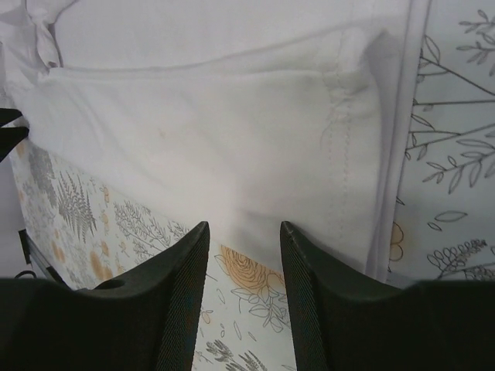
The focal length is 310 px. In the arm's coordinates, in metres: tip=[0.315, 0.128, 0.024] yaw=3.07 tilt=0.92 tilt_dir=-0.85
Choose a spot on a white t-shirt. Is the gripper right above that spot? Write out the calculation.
White t-shirt: pixel (216, 139)
Where the gripper would land: (265, 219)
Error right in the picture ≈ -0.036 m
Error up in the picture ≈ 0.039 m
Picture right, in the arm's axes = (cos(yaw), sin(yaw)) = (cos(3.07), sin(3.07)) = (-0.997, 0.072)
Picture up, in the arm's axes = (-sin(yaw), cos(yaw)) = (-0.072, -0.997)
Move = error right × picture right + error up × picture up = -0.036 × (-0.997, 0.072) + 0.039 × (-0.072, -0.997) = (0.033, -0.041) m
Target = tip + move = (0.315, 0.128) + (0.033, -0.041) = (0.348, 0.087) m
Length of the move = √(0.033² + (-0.041)²) = 0.053 m
Lined up (within 0.02 m)? 0.053 ≥ 0.02, so no
